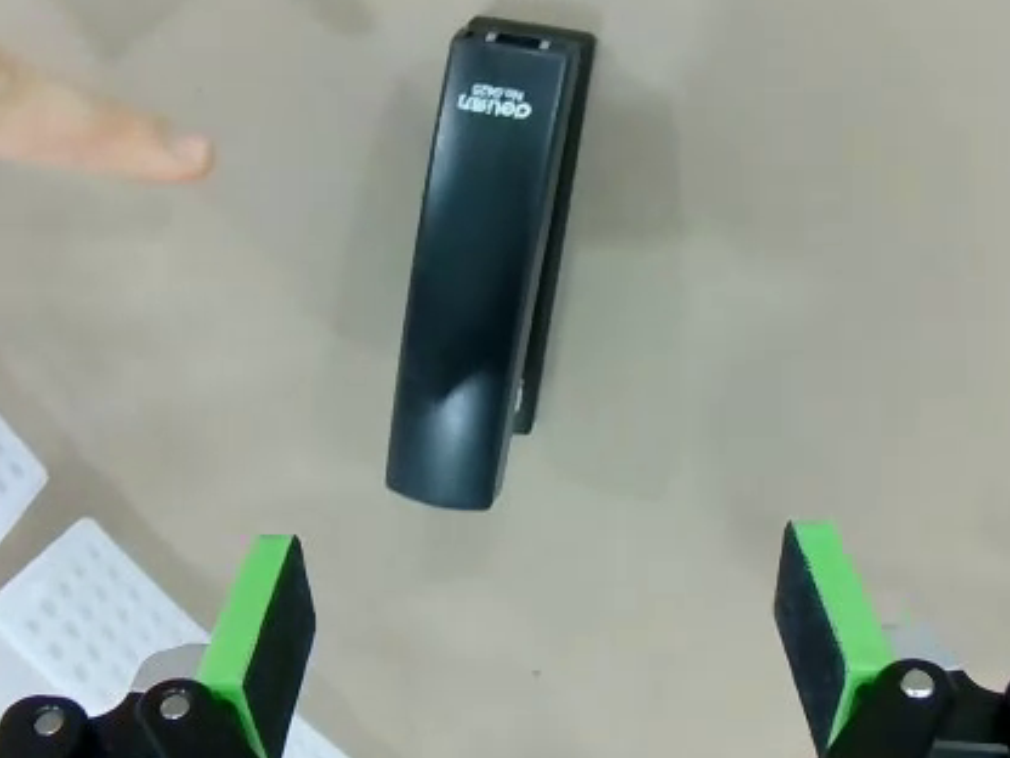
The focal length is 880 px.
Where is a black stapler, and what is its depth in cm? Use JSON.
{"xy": [513, 100], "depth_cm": 19.2}
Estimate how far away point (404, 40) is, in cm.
22.6
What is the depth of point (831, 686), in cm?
10.6
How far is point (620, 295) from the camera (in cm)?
24.5
